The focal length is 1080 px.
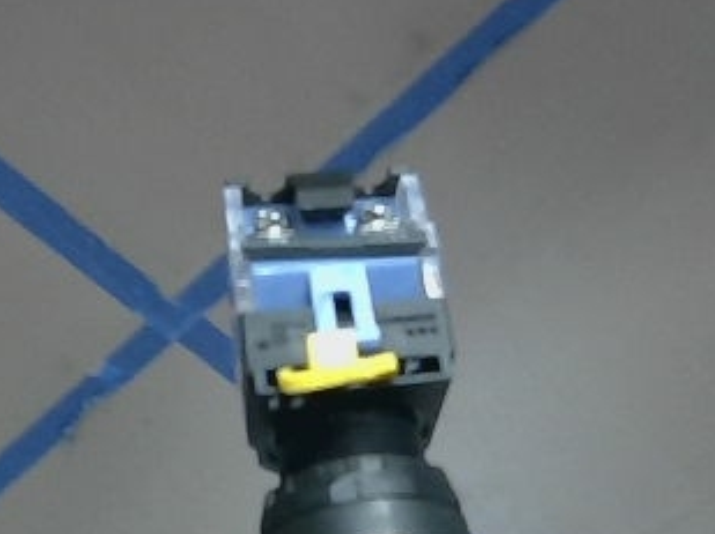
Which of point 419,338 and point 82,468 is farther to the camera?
point 82,468

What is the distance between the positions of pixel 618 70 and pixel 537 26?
2.6cm

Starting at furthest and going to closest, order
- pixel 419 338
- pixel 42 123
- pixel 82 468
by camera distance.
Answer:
pixel 82 468 → pixel 42 123 → pixel 419 338

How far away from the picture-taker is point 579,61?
0.27 m

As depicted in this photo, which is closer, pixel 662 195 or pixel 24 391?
pixel 24 391

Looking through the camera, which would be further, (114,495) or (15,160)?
(114,495)

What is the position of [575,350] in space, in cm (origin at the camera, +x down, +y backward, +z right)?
(2.5, -32.0, 6.4)

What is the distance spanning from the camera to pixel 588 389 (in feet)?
1.08

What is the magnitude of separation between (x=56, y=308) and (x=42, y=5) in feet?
0.25

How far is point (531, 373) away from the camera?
320 millimetres

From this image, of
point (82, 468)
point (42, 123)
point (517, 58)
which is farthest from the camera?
point (82, 468)

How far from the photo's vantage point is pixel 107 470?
0.30 metres

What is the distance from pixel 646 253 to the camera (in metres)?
0.31

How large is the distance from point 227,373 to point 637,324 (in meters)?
0.12

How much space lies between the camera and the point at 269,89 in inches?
10.07

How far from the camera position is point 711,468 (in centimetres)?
36.2

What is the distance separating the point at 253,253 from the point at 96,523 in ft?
0.58

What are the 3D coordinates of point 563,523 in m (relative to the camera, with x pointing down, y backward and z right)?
(0.085, -0.357, 0.068)

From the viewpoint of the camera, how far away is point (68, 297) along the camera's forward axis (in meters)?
0.27

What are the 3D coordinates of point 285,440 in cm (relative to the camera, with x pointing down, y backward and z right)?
(2.4, -15.0, -1.0)

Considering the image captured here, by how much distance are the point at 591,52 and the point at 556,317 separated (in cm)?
7.7

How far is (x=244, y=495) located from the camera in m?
0.31

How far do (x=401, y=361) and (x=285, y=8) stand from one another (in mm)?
123
